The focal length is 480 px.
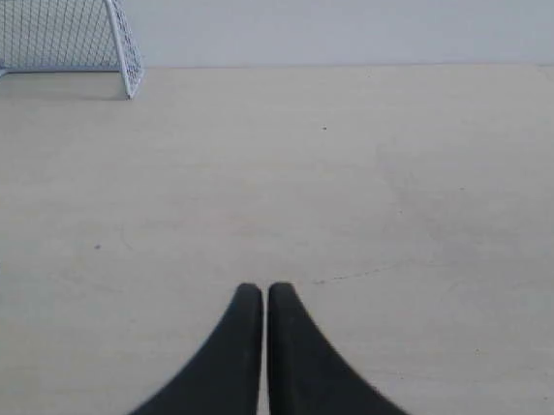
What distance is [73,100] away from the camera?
0.576 metres

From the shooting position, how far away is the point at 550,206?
0.412 m

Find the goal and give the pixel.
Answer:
[53,36]

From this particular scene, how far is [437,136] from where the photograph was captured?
501mm

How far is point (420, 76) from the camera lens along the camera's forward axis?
62.1 centimetres

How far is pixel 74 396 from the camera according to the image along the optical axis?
282 millimetres

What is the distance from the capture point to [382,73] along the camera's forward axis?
2.067 feet

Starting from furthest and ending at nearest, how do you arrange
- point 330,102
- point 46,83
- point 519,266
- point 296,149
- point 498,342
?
point 46,83 > point 330,102 > point 296,149 > point 519,266 > point 498,342

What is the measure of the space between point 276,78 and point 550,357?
1.456 ft

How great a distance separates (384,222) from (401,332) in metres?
0.107

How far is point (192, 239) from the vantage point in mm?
382

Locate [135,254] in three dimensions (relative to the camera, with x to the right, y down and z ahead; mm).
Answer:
(-109, 36, 370)

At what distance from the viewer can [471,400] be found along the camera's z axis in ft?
0.916

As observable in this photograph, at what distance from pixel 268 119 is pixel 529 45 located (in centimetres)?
37.3

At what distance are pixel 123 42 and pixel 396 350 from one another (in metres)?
0.456

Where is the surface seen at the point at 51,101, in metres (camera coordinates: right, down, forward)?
(-0.273, -0.129, 0.574)

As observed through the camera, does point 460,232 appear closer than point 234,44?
Yes

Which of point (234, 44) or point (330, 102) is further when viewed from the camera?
point (234, 44)
